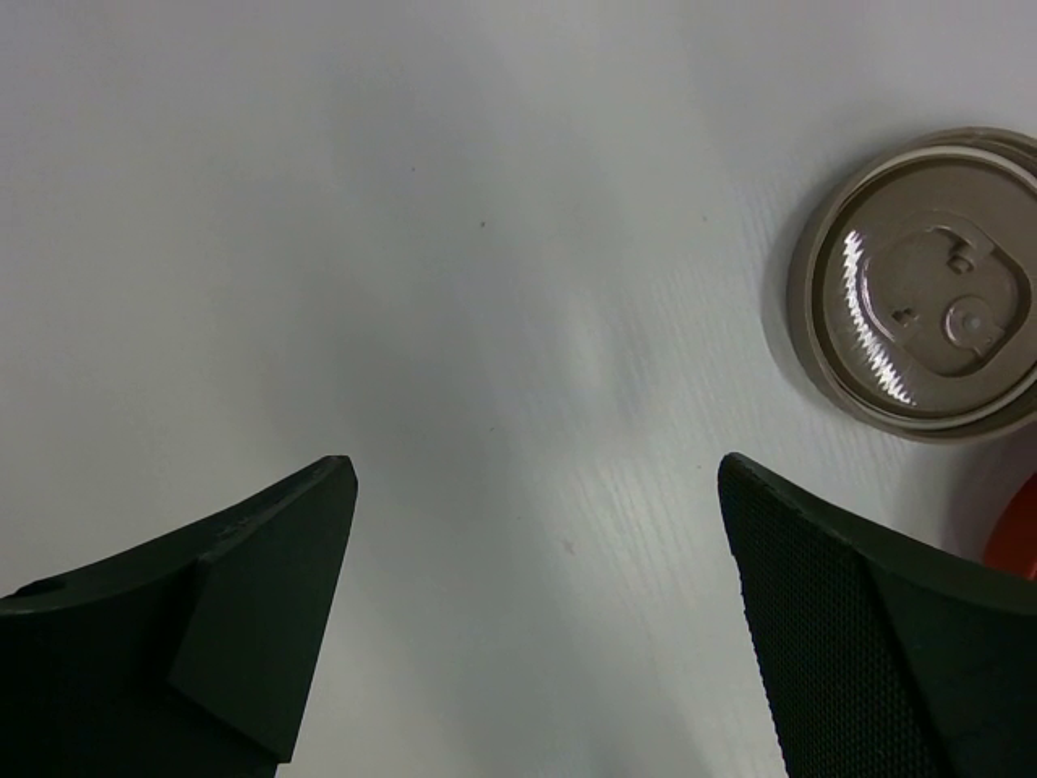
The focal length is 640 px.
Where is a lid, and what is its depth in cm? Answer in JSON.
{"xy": [913, 316], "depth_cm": 24.4}
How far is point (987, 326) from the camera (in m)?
0.243
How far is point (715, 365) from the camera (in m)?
0.250
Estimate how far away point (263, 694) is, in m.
0.102
